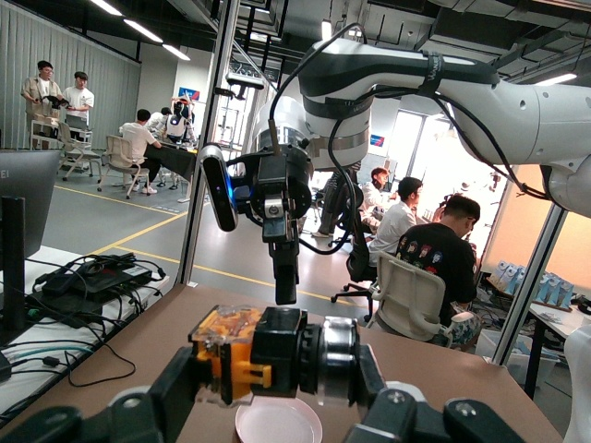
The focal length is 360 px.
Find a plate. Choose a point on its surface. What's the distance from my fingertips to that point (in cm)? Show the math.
Where the fingertips would meet: pixel (275, 360), depth ≈ 16.4 cm
Plate: pixel (271, 420), depth ≈ 76.4 cm
Ahead = object depth − fingertip depth = 76.4 − 16.4 = 60.0 cm
Right of the fingertips ≈ -4.6 cm
Down from the fingertips ≈ 35.6 cm
Straight-line distance = √(ahead² + right² + down²) = √(60.0² + (-4.6)² + 35.6²) = 69.9 cm
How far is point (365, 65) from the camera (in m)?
0.42
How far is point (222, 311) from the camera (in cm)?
15.9
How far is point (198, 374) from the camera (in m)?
0.14
